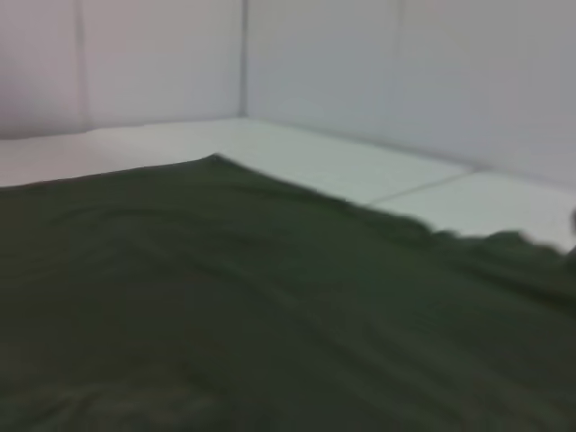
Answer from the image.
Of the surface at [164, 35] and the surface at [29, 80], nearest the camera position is the surface at [29, 80].
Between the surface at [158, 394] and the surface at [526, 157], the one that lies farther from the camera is the surface at [526, 157].
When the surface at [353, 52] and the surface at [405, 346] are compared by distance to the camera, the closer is the surface at [405, 346].
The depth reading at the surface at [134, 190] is 68.5 cm.
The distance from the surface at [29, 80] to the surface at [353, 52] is 58.1 cm.
